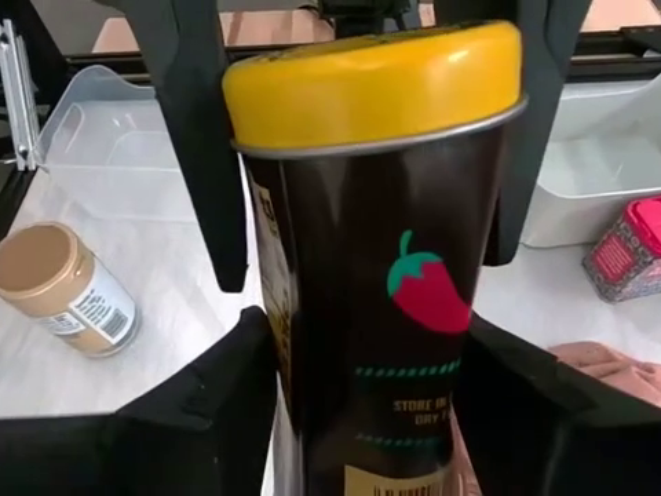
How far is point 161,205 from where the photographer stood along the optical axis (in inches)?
16.55

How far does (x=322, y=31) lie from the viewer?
60.9 centimetres

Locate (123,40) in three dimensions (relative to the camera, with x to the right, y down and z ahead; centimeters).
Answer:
(-28.6, -28.6, 60.7)

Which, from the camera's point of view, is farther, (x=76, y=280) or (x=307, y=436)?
(x=76, y=280)

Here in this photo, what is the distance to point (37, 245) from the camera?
0.288 m

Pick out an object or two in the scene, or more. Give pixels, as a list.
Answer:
- clear tray (121, 124)

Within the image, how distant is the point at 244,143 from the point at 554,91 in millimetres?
57

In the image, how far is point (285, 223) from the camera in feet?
0.224

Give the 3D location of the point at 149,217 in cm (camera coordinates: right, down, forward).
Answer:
(-18.0, -3.1, 43.9)

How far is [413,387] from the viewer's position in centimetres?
7.6

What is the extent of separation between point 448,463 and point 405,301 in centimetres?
4.3

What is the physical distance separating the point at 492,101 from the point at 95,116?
529 millimetres

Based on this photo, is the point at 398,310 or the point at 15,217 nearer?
the point at 398,310

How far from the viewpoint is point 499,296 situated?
38.4 centimetres

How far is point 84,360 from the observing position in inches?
14.26

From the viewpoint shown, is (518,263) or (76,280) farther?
(518,263)

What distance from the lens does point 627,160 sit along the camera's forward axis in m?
0.458

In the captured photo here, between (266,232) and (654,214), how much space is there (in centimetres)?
35.0
